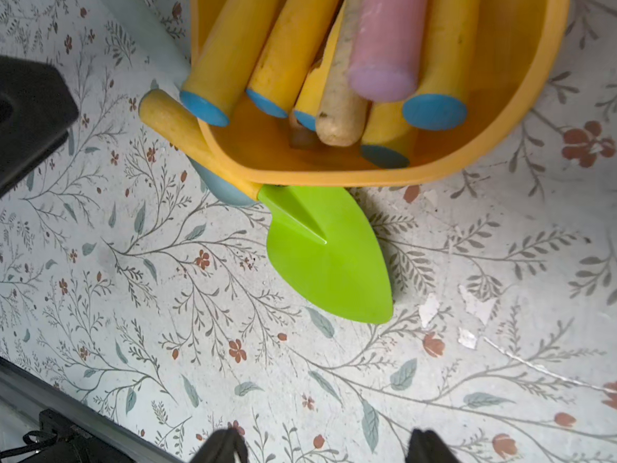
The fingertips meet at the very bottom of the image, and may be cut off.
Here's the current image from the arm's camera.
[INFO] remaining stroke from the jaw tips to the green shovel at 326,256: 0.14m
